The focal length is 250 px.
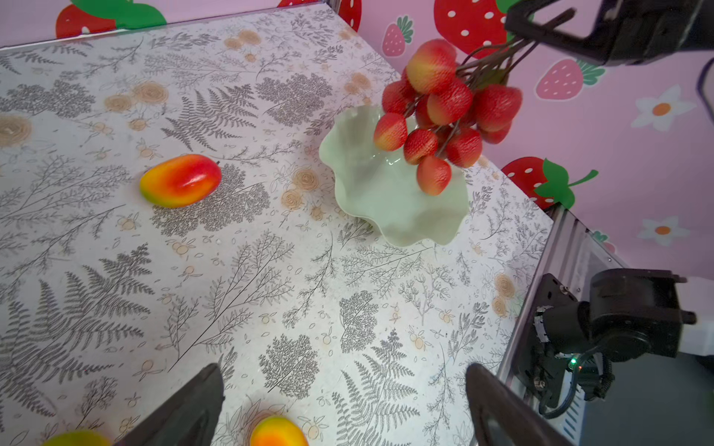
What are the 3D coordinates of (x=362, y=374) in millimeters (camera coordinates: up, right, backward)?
(-150, 17, -281)

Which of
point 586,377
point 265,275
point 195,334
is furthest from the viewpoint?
point 586,377

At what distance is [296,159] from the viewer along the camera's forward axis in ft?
1.233

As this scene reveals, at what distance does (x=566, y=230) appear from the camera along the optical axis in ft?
1.694

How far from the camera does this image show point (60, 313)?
0.738 ft

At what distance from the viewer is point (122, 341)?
0.230 metres

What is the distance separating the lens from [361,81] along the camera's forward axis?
50.9 cm

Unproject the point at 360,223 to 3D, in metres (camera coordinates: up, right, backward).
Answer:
(0.011, 0.018, -0.364)

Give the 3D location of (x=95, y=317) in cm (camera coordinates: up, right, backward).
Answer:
(-7.4, -23.4, -23.1)

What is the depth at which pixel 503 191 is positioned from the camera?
1.659 ft

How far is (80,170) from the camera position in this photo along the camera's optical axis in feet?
0.918

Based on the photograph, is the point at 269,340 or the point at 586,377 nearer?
the point at 269,340

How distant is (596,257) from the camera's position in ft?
1.663

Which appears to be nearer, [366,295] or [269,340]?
[269,340]

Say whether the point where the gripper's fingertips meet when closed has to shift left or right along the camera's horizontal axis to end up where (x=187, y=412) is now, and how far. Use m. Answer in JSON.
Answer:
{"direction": "left", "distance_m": 0.048}

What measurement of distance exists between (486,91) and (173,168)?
32.1 centimetres

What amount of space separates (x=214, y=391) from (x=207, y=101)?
400 mm

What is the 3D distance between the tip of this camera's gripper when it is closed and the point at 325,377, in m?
0.201

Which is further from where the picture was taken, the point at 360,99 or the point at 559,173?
the point at 559,173

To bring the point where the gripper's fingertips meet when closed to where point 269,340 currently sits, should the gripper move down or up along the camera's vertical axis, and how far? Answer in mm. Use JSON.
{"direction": "down", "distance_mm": 57}

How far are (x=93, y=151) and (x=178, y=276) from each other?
0.180 metres

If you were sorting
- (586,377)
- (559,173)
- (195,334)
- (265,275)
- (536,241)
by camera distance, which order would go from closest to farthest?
1. (195,334)
2. (265,275)
3. (586,377)
4. (536,241)
5. (559,173)

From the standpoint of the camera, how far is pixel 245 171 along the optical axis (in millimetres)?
342

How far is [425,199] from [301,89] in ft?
0.924

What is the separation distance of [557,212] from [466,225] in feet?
0.885

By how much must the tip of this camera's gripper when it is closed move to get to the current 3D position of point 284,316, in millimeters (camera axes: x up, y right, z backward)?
(-38, -70, -187)

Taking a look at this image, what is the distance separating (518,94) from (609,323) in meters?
0.270
